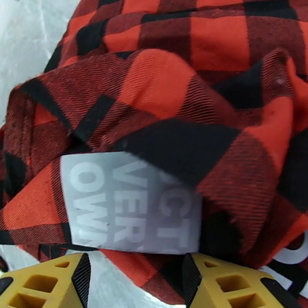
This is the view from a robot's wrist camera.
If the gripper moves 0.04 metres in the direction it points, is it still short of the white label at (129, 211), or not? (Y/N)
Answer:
N.
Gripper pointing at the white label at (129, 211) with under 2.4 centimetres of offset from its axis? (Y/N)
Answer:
Y.
